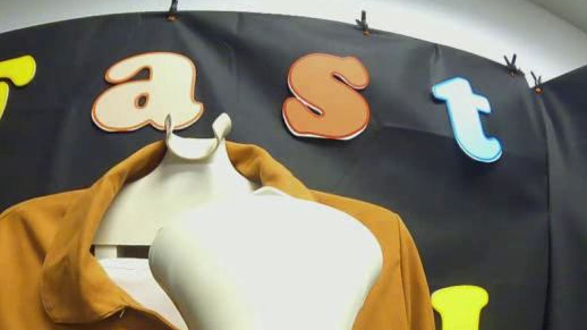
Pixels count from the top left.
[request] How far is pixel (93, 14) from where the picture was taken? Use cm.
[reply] The camera is 83.6 centimetres from pixel (93, 14).
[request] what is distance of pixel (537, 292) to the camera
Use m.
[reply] 0.786 metres, roughly.
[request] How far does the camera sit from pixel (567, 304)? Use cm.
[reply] Somewhere near 76.4 centimetres.
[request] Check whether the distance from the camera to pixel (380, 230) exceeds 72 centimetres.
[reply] no
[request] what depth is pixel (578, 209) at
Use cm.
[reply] Looks like 83.6 centimetres.
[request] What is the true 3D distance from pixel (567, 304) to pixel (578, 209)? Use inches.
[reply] 12.3 inches or so.
